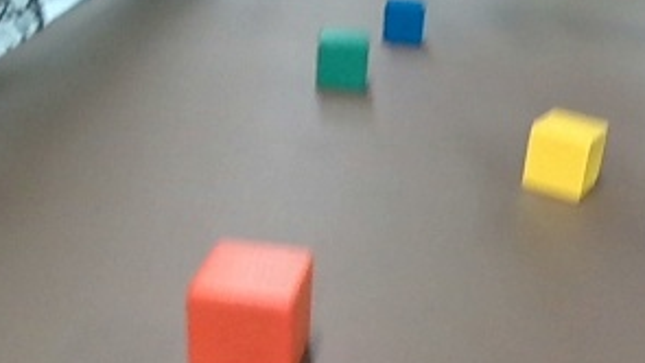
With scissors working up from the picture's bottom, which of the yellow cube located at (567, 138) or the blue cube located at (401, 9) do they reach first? the yellow cube
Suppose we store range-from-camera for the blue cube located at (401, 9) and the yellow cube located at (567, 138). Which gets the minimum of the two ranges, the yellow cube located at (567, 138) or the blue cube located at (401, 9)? the yellow cube
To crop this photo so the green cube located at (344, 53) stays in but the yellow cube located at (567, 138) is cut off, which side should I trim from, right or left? right
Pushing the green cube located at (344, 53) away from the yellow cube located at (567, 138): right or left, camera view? left
